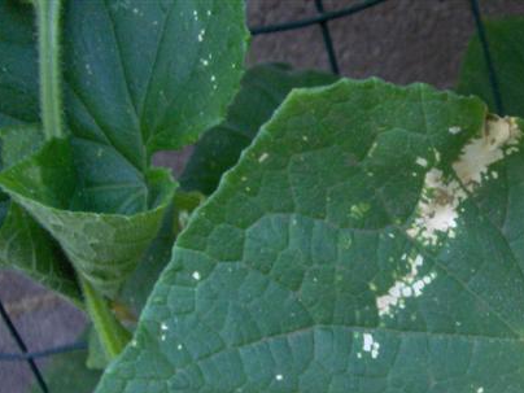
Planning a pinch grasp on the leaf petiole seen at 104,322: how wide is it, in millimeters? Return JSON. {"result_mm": 5}
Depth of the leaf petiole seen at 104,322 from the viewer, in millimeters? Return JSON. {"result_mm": 356}
